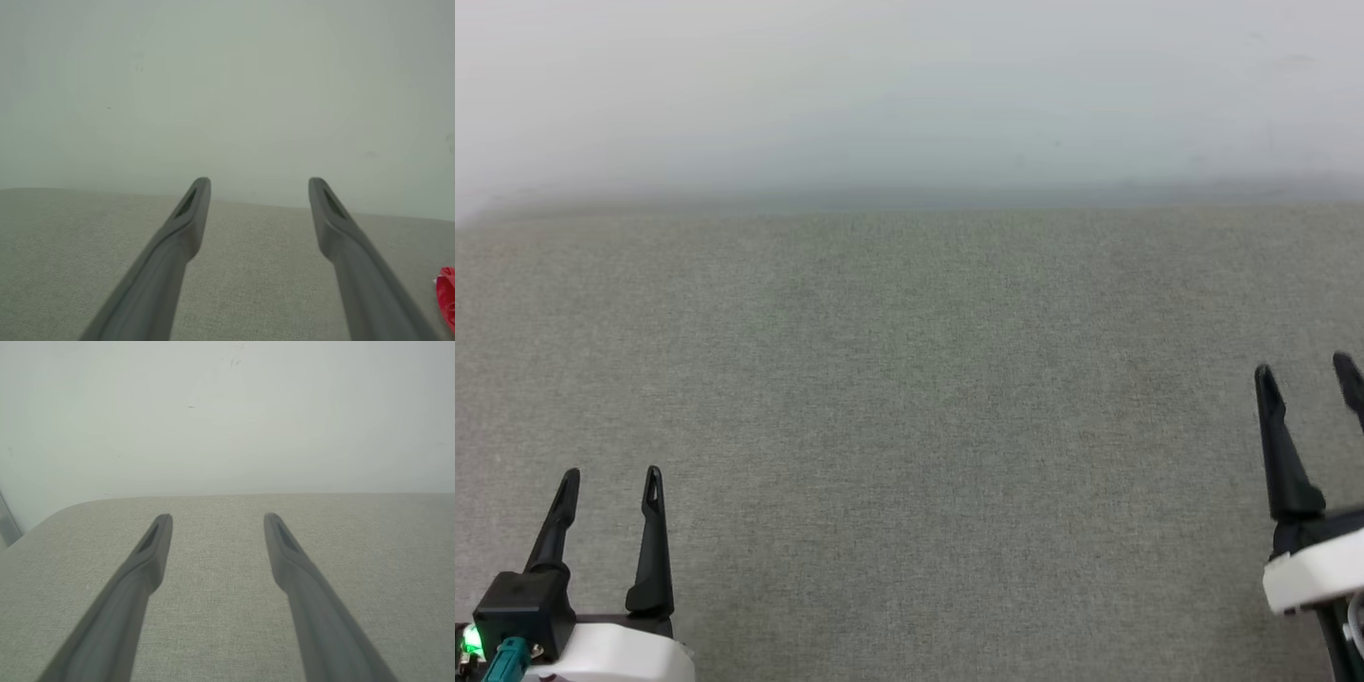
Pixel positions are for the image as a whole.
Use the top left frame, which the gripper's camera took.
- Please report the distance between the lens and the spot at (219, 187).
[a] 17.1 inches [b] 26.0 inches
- [b] 26.0 inches
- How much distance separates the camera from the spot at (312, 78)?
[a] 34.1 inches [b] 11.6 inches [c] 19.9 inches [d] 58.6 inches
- [c] 19.9 inches
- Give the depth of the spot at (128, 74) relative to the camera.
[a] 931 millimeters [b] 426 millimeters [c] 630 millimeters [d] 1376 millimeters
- [c] 630 millimeters
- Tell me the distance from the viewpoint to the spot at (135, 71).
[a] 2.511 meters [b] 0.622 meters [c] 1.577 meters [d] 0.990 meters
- [b] 0.622 meters
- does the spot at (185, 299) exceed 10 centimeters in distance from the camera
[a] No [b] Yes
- [b] Yes
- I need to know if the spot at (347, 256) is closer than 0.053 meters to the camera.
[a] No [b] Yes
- [a] No
